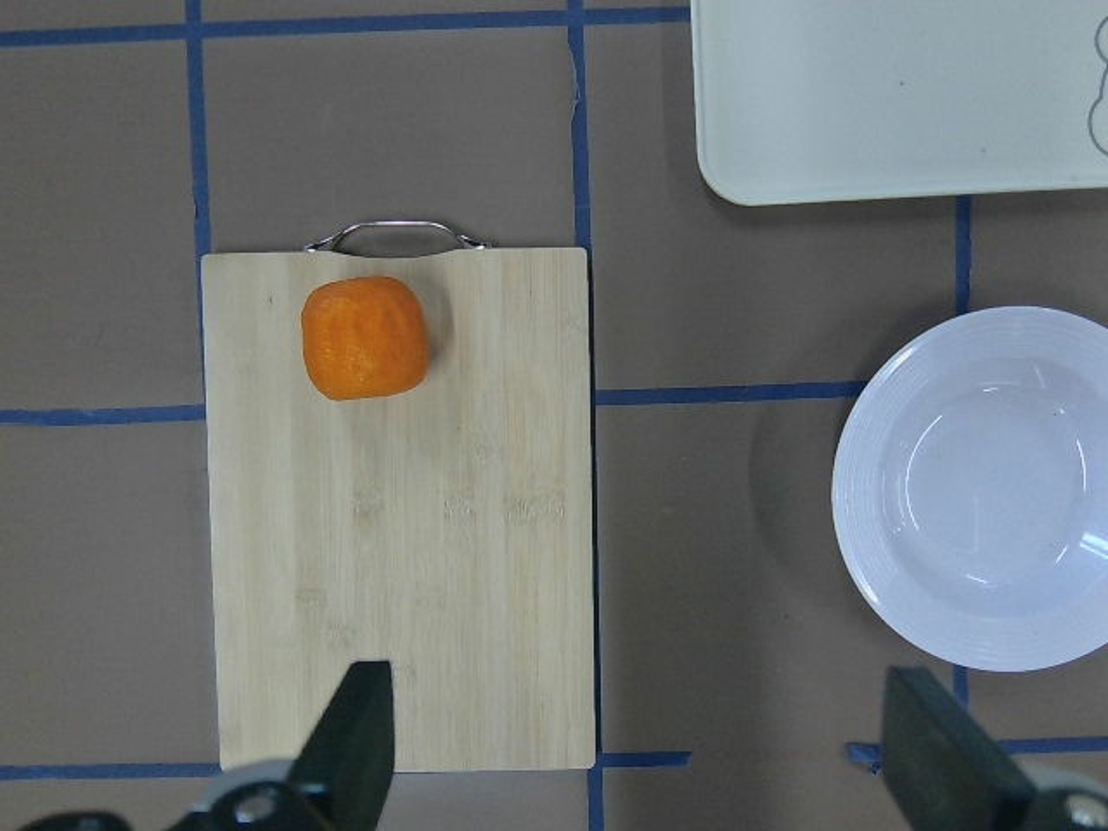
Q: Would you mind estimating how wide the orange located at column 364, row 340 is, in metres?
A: My estimate is 0.068 metres.
